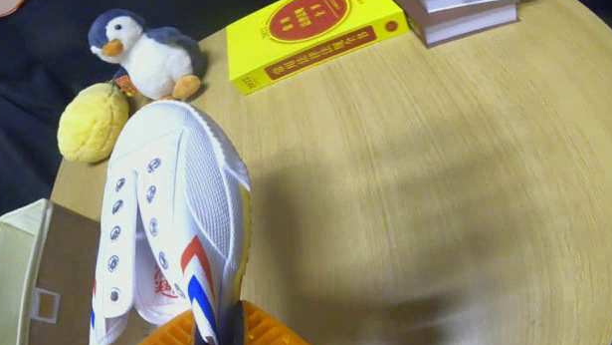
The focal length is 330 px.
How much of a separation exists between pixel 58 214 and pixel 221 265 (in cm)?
26.2

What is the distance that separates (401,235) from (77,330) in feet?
1.13

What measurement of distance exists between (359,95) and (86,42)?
75.3 centimetres

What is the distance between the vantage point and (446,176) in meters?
0.30

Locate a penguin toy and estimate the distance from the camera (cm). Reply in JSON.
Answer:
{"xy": [152, 58], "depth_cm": 45.9}

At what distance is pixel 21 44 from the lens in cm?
60.5

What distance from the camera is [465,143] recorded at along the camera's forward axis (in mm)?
309

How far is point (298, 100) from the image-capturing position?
0.42 m

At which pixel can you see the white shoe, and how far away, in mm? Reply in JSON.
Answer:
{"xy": [172, 219], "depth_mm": 121}

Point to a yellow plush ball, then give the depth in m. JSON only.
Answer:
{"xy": [93, 122], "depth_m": 0.481}

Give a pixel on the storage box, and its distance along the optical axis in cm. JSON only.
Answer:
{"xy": [12, 299], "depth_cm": 29.5}

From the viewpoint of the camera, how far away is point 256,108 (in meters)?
0.45

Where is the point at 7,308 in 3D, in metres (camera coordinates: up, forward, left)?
(-0.238, 0.282, 0.411)

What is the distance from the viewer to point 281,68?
436 mm

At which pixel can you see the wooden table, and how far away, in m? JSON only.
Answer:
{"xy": [467, 199], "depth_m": 0.282}

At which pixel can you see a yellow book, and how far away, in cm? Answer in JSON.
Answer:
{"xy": [310, 32], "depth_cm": 42.5}

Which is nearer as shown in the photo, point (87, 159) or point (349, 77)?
point (349, 77)

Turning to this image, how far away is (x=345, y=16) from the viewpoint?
0.41 m

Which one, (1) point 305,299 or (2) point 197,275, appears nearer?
(2) point 197,275

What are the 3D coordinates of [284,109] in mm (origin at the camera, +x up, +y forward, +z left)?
(96, 425, 27)

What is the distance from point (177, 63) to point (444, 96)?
1.333 ft

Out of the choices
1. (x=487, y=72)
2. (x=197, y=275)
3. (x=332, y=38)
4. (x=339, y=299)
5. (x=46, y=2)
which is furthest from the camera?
(x=46, y=2)

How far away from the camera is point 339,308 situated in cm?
27.4
